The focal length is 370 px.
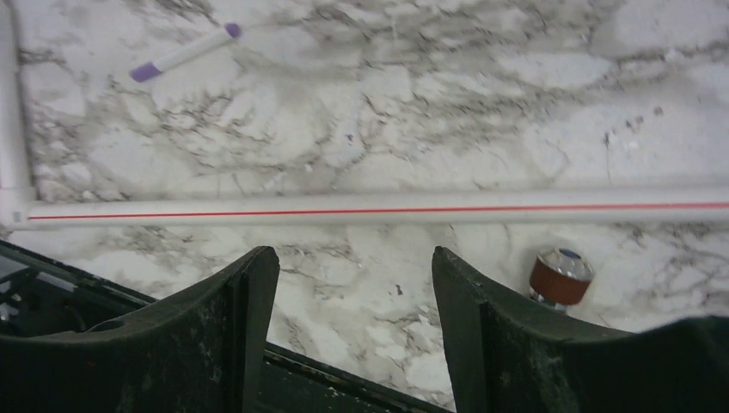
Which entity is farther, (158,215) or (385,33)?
(158,215)

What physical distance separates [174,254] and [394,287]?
0.759 ft

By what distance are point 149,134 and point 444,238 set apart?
1.008 ft

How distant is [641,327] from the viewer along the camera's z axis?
27.3 centimetres

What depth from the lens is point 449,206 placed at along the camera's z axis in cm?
29.4

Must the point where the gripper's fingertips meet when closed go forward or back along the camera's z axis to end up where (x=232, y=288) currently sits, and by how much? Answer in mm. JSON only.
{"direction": "back", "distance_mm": 47}

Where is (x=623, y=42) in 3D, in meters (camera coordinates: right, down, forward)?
(0.178, -0.115, 0.254)

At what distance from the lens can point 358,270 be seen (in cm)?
32.9

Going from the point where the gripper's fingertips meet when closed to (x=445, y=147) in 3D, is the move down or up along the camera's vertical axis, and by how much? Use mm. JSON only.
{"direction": "up", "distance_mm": 67}

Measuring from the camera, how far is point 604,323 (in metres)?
0.280

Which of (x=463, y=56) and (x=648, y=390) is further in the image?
(x=463, y=56)

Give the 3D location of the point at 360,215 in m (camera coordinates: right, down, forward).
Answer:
(-0.005, 0.006, 0.317)

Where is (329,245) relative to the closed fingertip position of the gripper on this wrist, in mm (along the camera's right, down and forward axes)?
(-28, 14, 183)

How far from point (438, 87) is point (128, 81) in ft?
1.010

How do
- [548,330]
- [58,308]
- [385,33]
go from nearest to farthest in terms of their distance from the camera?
[548,330], [385,33], [58,308]

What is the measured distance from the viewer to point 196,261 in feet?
1.232

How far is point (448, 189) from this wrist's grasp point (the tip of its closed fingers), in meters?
0.171

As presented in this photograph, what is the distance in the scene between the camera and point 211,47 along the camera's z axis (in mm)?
340

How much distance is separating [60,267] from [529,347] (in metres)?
0.535

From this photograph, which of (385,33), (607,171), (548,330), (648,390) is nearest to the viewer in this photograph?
(648,390)

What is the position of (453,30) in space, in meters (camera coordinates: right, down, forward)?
(0.066, -0.136, 0.283)

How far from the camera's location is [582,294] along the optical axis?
256mm

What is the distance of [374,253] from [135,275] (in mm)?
271

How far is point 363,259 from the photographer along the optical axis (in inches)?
12.84

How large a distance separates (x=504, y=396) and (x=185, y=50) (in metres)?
0.378

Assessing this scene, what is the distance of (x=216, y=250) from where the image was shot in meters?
0.367
